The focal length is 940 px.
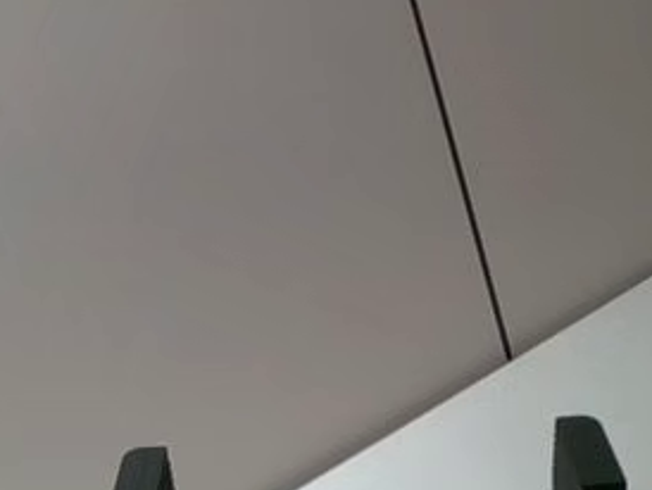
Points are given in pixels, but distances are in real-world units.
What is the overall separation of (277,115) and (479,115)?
5.26 inches

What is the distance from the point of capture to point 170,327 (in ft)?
1.648

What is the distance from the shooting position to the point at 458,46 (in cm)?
54.5

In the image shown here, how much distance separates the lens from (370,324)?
1.838ft

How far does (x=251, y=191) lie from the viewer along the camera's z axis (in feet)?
1.659

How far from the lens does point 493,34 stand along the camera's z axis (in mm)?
554

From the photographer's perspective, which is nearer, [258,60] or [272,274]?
[258,60]

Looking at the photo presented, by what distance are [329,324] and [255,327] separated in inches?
1.82

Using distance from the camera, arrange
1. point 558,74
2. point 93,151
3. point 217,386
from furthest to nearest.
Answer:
point 558,74
point 217,386
point 93,151

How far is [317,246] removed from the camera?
532 millimetres

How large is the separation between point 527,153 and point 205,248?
216 millimetres

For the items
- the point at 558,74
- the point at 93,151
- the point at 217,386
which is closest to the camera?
the point at 93,151

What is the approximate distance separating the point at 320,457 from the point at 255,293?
0.113m

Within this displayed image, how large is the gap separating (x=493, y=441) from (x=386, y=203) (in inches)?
5.80

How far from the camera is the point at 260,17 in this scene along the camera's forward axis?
1.596 feet

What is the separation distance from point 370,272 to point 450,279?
0.059 metres

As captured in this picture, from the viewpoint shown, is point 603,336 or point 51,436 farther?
point 603,336

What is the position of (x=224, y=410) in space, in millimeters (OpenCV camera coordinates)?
(-56, 90, 529)

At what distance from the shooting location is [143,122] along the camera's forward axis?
1.543ft

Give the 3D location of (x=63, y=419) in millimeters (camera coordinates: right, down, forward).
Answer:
(-133, 88, 487)

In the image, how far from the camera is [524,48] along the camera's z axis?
56.6 cm

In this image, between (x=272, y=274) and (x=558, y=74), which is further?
(x=558, y=74)

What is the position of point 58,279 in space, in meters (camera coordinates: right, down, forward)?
(-0.132, 0.017, 0.469)
